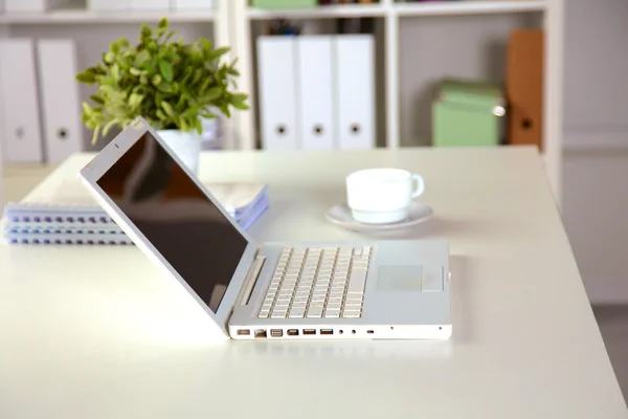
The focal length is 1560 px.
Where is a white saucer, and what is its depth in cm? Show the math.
Position in the image: (353, 224)
Opposite edges: (328, 219), (430, 217)
Apparent span = sqrt((430 - 328)**2 + (219 - 217)**2) = 102 px
Real span ~ 14.1 cm
Depth = focal length * real span / apparent span = 1560 * 14.1 / 102 = 215.6 cm
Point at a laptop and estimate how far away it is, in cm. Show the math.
Position in the image: (274, 266)
Opposite edges: (80, 175), (450, 335)
Apparent span = sqrt((450 - 80)**2 + (335 - 175)**2) = 403 px
Real span ~ 46.8 cm
Depth = focal length * real span / apparent span = 1560 * 46.8 / 403 = 181.2 cm
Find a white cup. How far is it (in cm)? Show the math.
Position in the image: (382, 194)
Opposite edges: (346, 200), (424, 188)
Apparent span = sqrt((424 - 346)**2 + (200 - 188)**2) = 79 px
Real span ~ 10.6 cm
Depth = focal length * real span / apparent span = 1560 * 10.6 / 79 = 209.3 cm
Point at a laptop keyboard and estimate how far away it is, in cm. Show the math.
Position in the image: (317, 283)
Opposite edges: (264, 299), (367, 269)
Apparent span = sqrt((367 - 264)**2 + (299 - 269)**2) = 107 px
Real span ~ 12.7 cm
Depth = focal length * real span / apparent span = 1560 * 12.7 / 107 = 185.2 cm
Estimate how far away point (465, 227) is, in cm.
211.1
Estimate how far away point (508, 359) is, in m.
1.678
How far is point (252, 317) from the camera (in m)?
1.758
